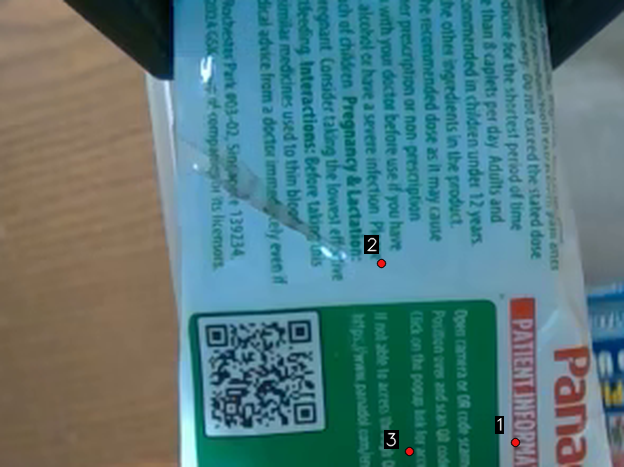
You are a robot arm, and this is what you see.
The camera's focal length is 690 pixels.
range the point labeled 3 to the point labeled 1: 1 cm.
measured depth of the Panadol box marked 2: 7 cm.
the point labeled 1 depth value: 7 cm.
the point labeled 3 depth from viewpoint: 7 cm.
